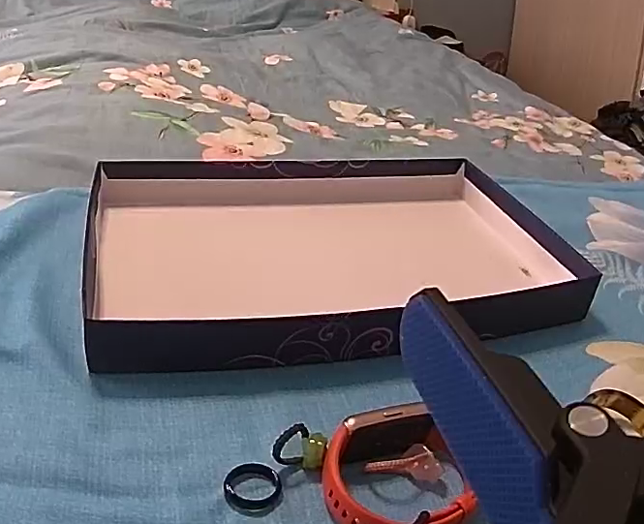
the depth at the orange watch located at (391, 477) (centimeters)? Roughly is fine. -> 24 cm
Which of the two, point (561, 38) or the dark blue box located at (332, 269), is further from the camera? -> point (561, 38)
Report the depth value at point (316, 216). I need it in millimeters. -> 435 mm
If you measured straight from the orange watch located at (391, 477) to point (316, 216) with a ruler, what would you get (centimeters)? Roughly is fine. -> 23 cm
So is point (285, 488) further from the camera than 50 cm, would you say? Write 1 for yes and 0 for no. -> 0
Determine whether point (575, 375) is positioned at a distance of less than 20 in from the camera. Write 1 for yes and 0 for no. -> 1
